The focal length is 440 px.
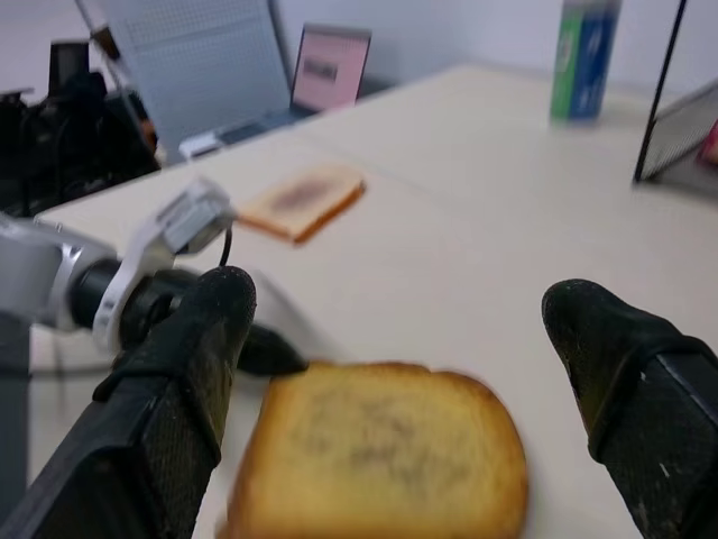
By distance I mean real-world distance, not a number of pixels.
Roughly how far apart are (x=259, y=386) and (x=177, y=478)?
0.23 metres

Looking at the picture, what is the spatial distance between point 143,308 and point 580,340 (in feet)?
0.73

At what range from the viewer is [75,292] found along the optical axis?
0.833 feet

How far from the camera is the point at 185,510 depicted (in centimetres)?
6.9

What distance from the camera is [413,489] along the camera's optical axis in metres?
0.20

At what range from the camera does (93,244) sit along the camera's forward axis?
0.27 m

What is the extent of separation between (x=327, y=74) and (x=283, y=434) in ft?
3.35

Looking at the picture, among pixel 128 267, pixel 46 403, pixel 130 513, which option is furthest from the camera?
pixel 46 403

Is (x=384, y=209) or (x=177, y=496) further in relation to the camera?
(x=384, y=209)

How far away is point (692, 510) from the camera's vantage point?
6.0cm

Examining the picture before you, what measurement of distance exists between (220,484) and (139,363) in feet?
0.66

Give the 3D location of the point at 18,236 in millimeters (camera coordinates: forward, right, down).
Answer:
(255, -195, -20)

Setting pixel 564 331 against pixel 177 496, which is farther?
pixel 564 331

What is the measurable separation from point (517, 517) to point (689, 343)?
157 millimetres

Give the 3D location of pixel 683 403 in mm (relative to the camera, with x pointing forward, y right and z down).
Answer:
(61, 45, 18)

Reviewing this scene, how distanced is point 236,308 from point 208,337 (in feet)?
0.05

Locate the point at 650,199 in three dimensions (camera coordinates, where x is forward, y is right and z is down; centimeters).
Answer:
(39.0, 25.9, -6.3)

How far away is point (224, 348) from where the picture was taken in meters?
0.08

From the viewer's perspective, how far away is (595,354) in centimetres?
8.1

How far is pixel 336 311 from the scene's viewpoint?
33.5 centimetres

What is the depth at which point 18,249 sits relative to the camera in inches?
9.85

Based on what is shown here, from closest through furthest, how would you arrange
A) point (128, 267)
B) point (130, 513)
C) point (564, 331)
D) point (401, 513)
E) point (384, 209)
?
point (130, 513) < point (564, 331) < point (401, 513) < point (128, 267) < point (384, 209)

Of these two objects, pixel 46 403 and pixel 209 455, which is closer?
pixel 209 455
